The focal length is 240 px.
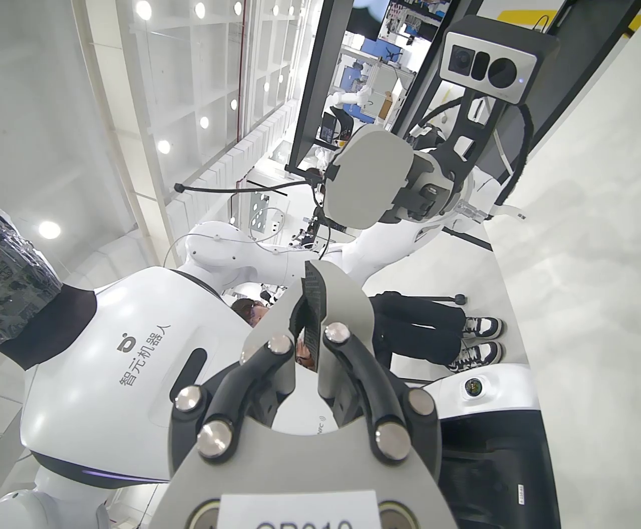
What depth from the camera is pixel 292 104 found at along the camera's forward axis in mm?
5235

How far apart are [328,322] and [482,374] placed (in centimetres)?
66.0

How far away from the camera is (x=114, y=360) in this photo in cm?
26.0

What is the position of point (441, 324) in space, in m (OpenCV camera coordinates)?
(0.548, 0.304, 1.026)

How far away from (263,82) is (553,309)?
5.416 m

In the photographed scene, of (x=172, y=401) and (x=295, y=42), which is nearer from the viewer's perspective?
(x=172, y=401)

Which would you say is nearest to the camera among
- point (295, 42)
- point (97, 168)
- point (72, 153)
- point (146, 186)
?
point (72, 153)

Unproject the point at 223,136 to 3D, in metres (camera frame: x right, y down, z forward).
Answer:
(-1.608, -2.092, 4.197)

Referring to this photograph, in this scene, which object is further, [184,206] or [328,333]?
[184,206]

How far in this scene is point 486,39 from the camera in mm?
128

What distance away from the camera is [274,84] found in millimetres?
4777

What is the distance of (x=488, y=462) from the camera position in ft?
1.513

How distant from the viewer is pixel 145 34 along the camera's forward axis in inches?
86.34

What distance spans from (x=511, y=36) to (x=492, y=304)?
119.0cm

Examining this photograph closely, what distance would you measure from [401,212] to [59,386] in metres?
0.394

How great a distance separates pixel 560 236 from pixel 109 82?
316.2 cm

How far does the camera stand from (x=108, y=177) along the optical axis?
98.53 inches

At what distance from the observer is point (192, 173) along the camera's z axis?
380.2cm

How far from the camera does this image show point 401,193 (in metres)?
0.160

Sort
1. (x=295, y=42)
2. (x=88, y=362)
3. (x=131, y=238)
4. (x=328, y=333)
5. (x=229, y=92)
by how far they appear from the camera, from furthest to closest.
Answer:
(x=295, y=42) → (x=229, y=92) → (x=131, y=238) → (x=88, y=362) → (x=328, y=333)

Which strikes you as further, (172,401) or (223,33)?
(223,33)

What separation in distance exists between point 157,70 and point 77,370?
3458 mm

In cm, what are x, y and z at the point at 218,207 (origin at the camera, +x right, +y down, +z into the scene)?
(-168.9, -83.3, 422.2)
